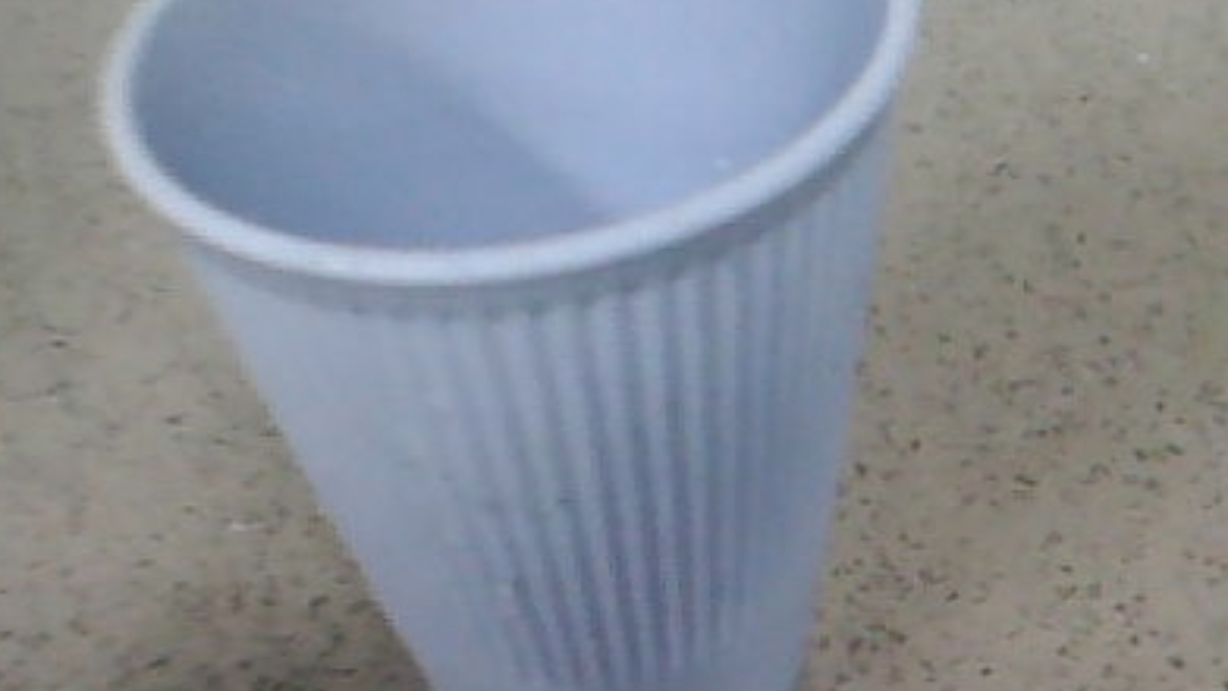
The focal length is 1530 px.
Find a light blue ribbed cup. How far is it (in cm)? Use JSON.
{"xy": [510, 124], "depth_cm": 20.2}
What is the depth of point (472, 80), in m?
0.196
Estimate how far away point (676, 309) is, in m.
0.140
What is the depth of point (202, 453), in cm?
27.7
